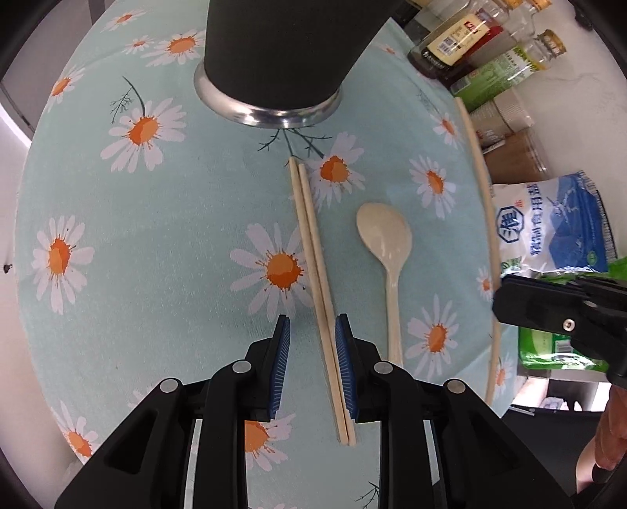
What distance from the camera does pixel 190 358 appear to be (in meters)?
0.111

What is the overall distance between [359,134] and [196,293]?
6.27 inches

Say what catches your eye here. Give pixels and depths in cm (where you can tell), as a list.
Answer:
- holder (281, 51)
- cream spoon (386, 243): 14.9 cm
- salt bag (557, 223)

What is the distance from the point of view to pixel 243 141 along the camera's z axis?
13.5 centimetres

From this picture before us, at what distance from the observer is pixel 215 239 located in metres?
0.124

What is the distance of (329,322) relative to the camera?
0.137 m

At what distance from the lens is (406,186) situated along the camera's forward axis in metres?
0.175

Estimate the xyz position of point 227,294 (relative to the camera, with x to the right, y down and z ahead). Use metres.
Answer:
(-0.047, 0.017, 0.123)

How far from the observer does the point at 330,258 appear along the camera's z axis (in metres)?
0.145

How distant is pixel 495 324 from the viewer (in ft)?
0.319

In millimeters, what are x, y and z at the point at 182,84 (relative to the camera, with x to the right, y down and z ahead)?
(-98, -132, 122)

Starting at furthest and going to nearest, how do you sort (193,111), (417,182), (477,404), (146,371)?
(417,182)
(193,111)
(146,371)
(477,404)

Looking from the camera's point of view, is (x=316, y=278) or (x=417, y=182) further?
(x=417, y=182)

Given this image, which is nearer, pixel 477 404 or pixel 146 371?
pixel 477 404

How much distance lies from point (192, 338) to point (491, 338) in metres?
0.273

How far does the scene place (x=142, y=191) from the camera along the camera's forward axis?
0.362 feet

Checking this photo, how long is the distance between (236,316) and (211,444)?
0.266 feet

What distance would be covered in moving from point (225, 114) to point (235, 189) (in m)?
0.058
